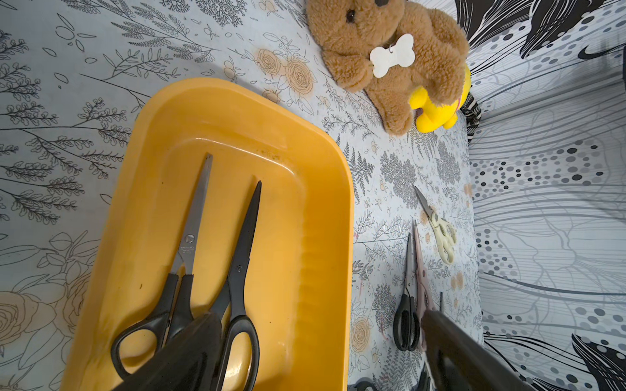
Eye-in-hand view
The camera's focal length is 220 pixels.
How much distance separates the camera from the spot at pixel (411,233)? A rough figure will do.
Answer: Its depth is about 16 in.
Find the depth of the orange-yellow storage box @ (318,209). A rough figure will do.
Answer: Estimated at 9 in.
For this image, determine the depth of the spot at pixel (265,149). A rough figure will do.
Answer: The spot at pixel (265,149) sits about 8 in away.
how far away is the spot at pixel (305,324) from the camera in this shot
A rough figure will do.
Answer: It's about 8 in away.
How far apart are the orange-yellow storage box @ (318,209) and the spot at pixel (529,75) in real space, point to point? A rough figure will do.
Answer: ~28 in
Need to know the nearer one: the spot at pixel (146,72) or the spot at pixel (529,75).
Answer: the spot at pixel (146,72)
What's the distance from my viewpoint to the spot at pixel (342,279)? A rough figure will do.
Answer: The spot at pixel (342,279) sits about 8 in away.
